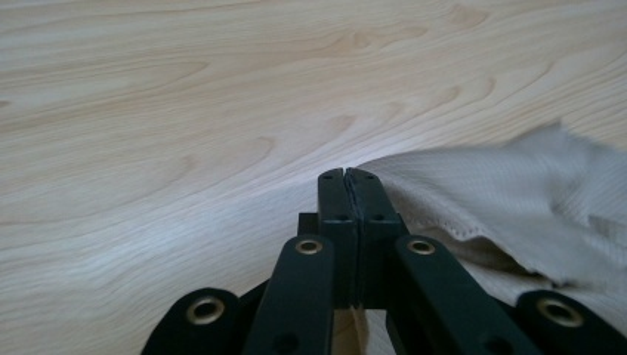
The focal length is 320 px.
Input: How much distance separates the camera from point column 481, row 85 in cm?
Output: About 22.4 cm.
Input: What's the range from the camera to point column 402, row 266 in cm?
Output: Somewhere near 6.8 cm.
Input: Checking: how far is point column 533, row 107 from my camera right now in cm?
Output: I'd estimate 22.2 cm.
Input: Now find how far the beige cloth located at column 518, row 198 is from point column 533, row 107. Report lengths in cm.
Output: Around 8.4 cm, point to point.
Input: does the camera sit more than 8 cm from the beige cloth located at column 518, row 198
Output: Yes.
